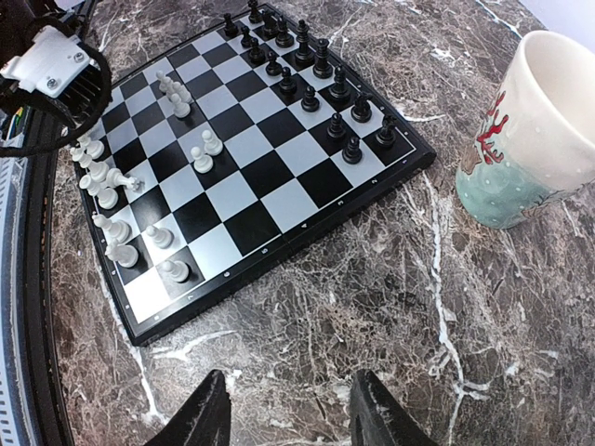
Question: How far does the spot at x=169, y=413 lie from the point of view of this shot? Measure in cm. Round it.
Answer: about 20 centimetres

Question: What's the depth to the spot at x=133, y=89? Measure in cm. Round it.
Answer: about 30 centimetres

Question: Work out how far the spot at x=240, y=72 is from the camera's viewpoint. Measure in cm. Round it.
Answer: about 29 centimetres

